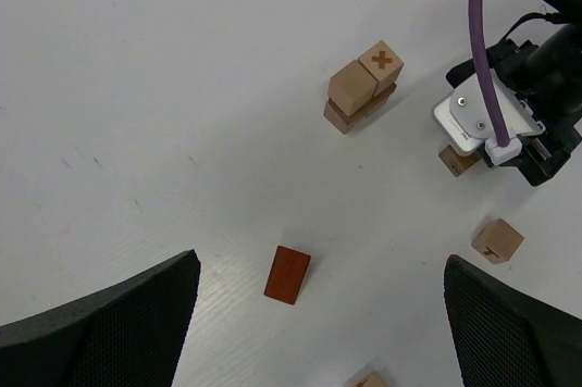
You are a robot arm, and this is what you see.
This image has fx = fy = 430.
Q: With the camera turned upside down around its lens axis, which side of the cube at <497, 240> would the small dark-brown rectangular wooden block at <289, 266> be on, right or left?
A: right
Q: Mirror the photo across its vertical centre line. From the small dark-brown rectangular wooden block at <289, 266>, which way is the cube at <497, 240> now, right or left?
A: left
